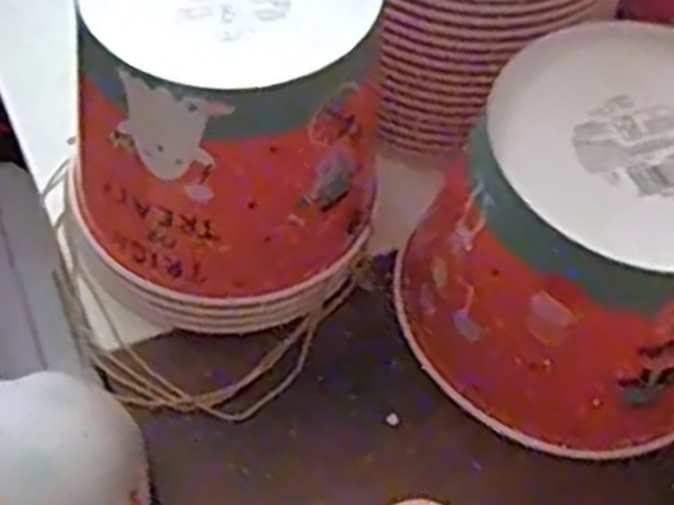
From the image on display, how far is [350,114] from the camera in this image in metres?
0.441

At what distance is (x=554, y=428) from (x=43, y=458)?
234mm

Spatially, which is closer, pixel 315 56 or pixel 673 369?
pixel 315 56

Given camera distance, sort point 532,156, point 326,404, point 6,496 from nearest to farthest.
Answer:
1. point 6,496
2. point 532,156
3. point 326,404

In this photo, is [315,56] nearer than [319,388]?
Yes

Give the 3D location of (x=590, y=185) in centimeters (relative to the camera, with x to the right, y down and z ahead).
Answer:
(10.1, -2.7, 42.6)

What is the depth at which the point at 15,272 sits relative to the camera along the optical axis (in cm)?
110.3

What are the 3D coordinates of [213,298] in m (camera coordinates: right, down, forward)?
(-0.061, 0.023, 0.491)

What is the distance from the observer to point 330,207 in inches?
18.86

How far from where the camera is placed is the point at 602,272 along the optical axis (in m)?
0.411

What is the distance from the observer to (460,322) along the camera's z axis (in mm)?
470

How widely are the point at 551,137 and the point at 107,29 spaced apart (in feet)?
0.631

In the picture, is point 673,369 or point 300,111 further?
point 673,369

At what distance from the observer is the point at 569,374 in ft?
1.491

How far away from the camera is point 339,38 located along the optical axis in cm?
41.2

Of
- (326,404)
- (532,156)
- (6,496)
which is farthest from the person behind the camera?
(326,404)

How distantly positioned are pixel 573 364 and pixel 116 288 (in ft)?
0.732

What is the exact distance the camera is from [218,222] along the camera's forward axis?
1.477 ft

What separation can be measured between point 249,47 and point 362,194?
10.9cm

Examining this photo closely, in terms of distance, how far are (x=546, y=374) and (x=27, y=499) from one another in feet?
0.754

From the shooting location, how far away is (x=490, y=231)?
438 mm

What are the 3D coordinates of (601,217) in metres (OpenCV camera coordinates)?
(0.102, -0.014, 0.413)

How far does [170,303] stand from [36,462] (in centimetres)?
12.7
